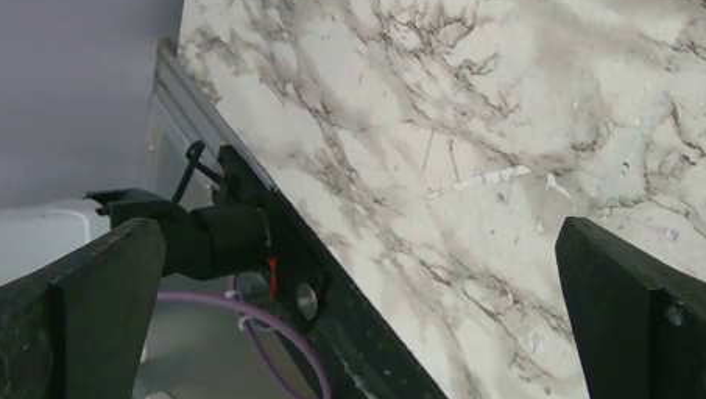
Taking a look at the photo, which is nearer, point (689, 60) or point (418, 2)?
point (689, 60)

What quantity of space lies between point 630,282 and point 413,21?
33.9cm

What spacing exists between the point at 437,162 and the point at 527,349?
0.124 metres

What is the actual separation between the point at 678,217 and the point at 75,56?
64.3 centimetres

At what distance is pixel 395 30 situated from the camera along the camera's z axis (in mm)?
437

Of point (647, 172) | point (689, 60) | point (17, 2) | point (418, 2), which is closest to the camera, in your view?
point (689, 60)

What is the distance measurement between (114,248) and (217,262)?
17.65 inches

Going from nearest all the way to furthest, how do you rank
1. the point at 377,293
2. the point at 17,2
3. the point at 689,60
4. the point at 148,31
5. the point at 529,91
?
the point at 689,60
the point at 529,91
the point at 377,293
the point at 17,2
the point at 148,31

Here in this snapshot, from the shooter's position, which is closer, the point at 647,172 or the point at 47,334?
the point at 47,334

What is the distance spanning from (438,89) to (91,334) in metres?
0.325

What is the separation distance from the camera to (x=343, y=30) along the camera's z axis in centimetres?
48.3

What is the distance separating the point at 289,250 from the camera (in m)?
0.584

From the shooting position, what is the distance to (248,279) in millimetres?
660

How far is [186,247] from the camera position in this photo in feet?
1.778

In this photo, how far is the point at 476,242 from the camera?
407 millimetres

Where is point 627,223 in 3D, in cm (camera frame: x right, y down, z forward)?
(13.2, 1.1, 32.0)

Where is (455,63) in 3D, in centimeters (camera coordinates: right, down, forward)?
(6.2, -8.2, 39.7)

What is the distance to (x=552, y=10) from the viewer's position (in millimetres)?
335

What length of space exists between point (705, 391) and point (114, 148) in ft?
2.689

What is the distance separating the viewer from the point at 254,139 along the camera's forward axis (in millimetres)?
620

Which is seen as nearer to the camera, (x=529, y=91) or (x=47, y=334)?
(x=47, y=334)

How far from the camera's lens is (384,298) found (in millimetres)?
494

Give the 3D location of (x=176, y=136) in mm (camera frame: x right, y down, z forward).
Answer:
(-198, -72, 770)
